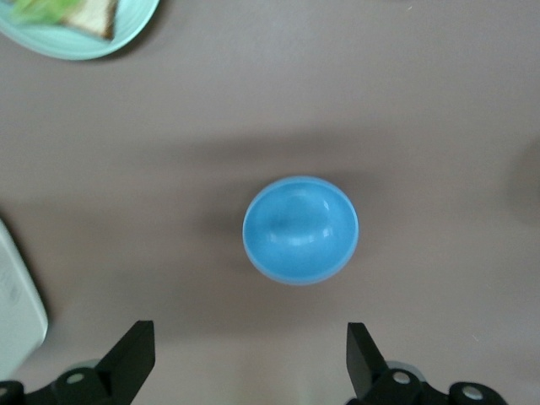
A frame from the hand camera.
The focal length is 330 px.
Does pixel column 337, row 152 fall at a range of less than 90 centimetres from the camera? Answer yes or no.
Yes

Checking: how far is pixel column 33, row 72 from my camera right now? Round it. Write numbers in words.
Thirty-six centimetres

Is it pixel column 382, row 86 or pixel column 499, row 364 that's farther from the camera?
Pixel column 499, row 364

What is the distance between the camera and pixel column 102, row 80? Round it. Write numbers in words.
Thirty-six centimetres

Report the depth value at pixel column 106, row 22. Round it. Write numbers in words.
Thirty-three centimetres

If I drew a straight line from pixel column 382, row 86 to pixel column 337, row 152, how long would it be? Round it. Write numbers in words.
Nine centimetres

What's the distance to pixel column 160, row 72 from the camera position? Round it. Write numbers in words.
Thirty-six centimetres

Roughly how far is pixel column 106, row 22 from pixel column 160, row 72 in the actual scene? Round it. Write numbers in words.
Seven centimetres

